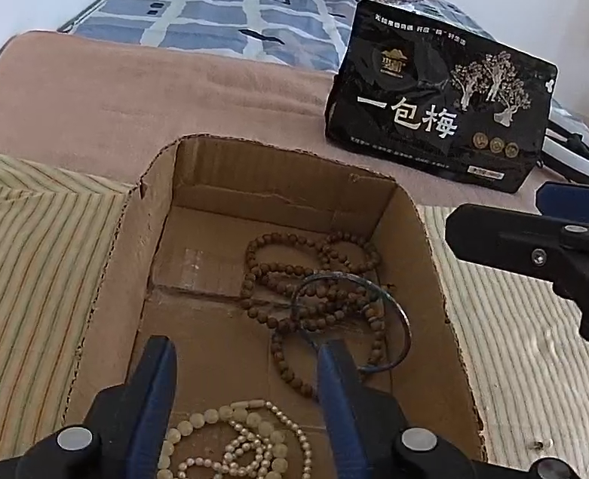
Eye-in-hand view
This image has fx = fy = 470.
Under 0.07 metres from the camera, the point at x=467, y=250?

no

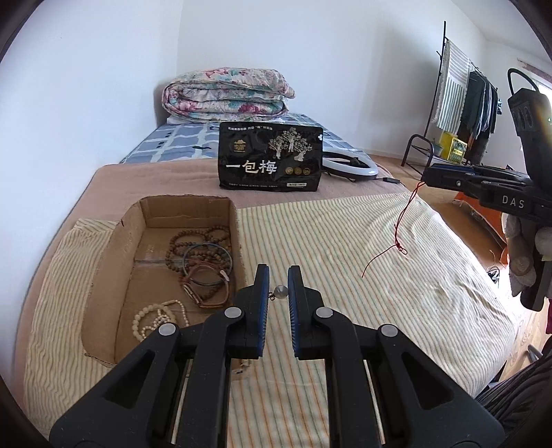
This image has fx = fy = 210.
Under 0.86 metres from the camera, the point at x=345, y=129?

no

